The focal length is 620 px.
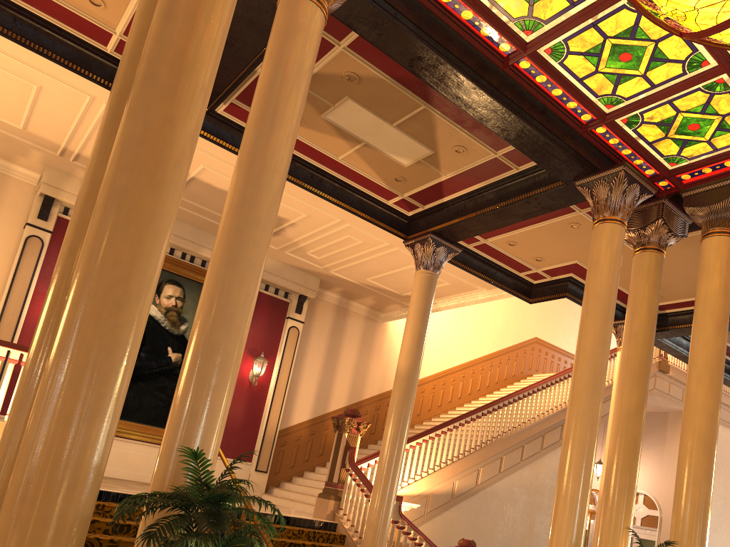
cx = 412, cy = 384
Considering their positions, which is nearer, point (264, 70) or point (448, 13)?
point (264, 70)

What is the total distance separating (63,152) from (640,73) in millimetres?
8507

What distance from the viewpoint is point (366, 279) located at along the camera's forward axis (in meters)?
12.8

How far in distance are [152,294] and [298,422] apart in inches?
422

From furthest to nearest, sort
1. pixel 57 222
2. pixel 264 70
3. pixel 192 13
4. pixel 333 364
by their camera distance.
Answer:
pixel 333 364
pixel 57 222
pixel 264 70
pixel 192 13

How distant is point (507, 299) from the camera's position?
17.9m

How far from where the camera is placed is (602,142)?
6.76m

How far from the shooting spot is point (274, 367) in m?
13.0

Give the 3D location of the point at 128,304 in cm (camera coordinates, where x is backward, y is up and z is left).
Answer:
(-280, 36, 129)

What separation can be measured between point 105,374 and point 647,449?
16953 mm

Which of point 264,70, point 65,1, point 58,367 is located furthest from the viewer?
point 65,1

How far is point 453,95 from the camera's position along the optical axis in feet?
19.7

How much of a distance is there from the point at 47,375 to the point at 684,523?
5.61m

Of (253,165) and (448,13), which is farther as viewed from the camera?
(448,13)

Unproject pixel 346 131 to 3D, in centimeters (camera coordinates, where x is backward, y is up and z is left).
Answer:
(-745, 304, 85)

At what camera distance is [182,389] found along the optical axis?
386 centimetres

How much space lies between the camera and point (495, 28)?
540 centimetres

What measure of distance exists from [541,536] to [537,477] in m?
1.22

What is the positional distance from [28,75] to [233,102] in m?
2.78

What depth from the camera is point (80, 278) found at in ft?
9.06

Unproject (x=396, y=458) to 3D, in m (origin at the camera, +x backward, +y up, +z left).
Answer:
(-8.72, -1.05, 0.24)

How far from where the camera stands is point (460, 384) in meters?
16.5

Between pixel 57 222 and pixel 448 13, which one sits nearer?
pixel 448 13
